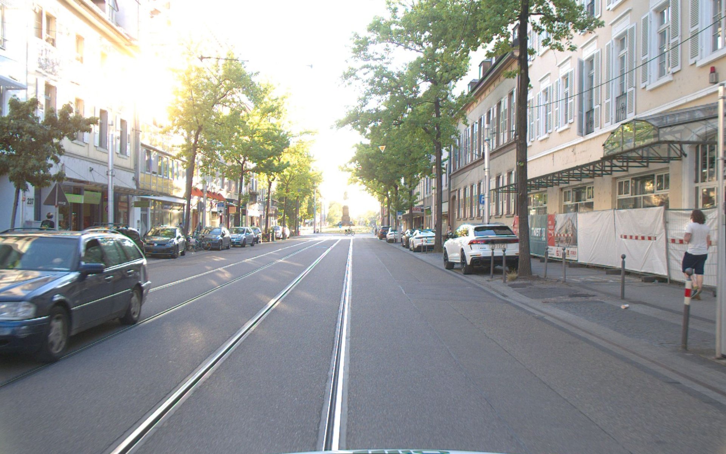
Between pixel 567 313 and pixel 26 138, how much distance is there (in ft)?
52.1

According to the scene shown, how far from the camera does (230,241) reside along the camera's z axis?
140ft

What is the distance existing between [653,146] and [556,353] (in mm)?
11583

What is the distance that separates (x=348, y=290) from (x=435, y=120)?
72.3 feet

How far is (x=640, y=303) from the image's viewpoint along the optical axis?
12622 mm

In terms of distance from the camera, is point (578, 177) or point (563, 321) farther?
point (578, 177)

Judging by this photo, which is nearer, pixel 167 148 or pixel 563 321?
pixel 563 321

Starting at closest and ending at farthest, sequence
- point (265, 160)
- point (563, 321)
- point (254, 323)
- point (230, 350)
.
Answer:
point (230, 350)
point (254, 323)
point (563, 321)
point (265, 160)

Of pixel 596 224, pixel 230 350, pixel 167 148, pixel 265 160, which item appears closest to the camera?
pixel 230 350

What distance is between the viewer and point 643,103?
19653 millimetres

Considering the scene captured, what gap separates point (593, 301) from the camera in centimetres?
1308

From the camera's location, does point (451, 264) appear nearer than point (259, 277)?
No

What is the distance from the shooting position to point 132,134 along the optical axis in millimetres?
37916

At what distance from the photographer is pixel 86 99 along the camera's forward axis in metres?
31.3

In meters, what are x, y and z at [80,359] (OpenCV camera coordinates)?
(-3.26, 1.46, 6.90)

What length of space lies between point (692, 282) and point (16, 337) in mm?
8271

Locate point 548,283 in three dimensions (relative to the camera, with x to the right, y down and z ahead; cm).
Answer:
(490, 156, 1670)

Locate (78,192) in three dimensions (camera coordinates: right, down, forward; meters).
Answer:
(-16.39, -1.67, 34.46)

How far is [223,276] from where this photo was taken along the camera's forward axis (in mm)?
18223

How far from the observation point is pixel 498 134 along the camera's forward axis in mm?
39604

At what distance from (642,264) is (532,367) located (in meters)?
12.6

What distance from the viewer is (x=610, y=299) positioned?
43.6ft

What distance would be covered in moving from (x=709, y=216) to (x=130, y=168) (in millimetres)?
33085
